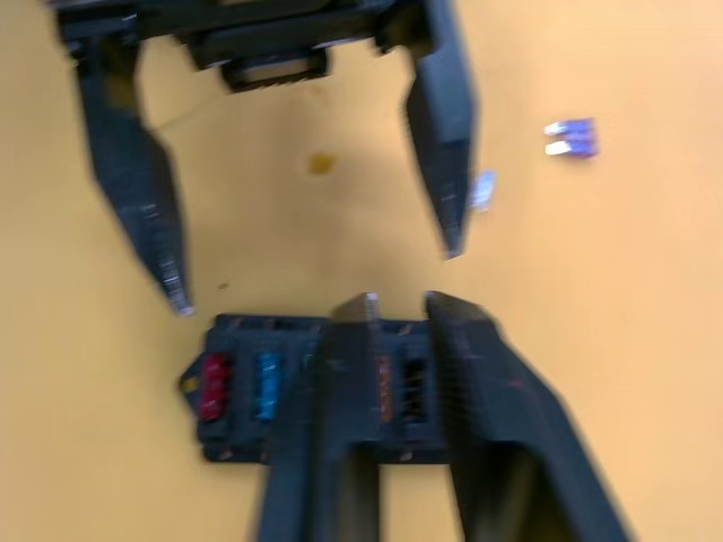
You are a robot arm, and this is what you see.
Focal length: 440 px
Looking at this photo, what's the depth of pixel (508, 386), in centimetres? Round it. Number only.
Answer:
7
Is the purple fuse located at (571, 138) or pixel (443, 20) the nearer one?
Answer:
pixel (443, 20)
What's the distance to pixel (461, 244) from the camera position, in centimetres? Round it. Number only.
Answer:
13
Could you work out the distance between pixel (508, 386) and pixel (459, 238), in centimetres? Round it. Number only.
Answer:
6
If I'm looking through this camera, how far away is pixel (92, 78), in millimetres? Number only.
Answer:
111
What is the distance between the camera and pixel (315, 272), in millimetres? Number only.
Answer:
179
